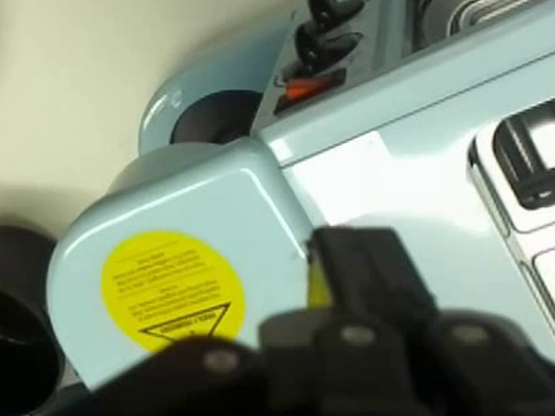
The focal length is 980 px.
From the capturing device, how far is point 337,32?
454mm

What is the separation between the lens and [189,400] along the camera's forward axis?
0.113 m

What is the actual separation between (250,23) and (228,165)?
203 millimetres

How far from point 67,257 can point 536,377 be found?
32.7 centimetres

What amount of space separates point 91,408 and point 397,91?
279mm

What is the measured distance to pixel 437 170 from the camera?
38.5 cm

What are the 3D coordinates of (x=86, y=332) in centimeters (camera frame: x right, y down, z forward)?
(-8.7, 5.7, 44.2)

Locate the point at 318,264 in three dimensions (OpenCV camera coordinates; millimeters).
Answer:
(6, 9, 160)

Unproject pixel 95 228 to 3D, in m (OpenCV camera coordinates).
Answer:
(-0.078, 0.009, 0.416)

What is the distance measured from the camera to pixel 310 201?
0.400 m

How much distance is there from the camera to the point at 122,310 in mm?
433

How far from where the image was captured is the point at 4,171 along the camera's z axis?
653 millimetres

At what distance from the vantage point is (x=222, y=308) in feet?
1.389

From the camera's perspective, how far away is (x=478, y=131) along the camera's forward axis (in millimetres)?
375

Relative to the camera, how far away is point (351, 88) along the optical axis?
1.249 ft

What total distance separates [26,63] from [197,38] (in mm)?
115
